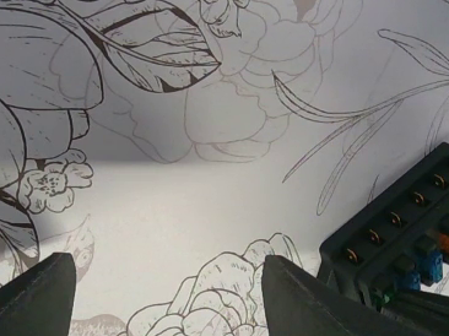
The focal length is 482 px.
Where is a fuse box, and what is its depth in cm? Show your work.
Position in the image: (417, 234)
Endpoints: (379, 195), (443, 271)
Apparent size = √((443 − 379)² + (271 − 195)²) = 99 px
Physical size ≈ 4.7 cm
Depth = focal length × physical size / apparent size = 482 × 4.7 / 99 = 22.9 cm
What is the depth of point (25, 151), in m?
0.144
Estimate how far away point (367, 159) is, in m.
0.228
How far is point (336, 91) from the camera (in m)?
0.199
